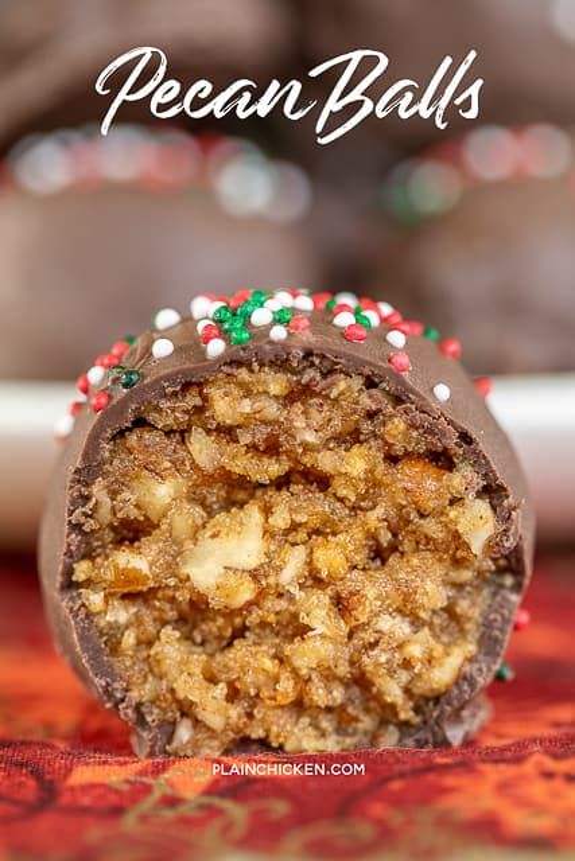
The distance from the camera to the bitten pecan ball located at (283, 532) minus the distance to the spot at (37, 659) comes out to -2.6 cm.
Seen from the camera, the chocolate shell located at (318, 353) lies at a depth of 11.3 cm.
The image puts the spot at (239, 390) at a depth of 11.5 cm.
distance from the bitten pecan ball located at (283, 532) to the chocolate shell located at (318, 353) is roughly 1.2 cm
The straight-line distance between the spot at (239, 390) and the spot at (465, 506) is 1.6 cm.
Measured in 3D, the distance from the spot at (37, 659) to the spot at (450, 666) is 4.0 cm.
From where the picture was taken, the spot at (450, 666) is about 11.8 cm away.
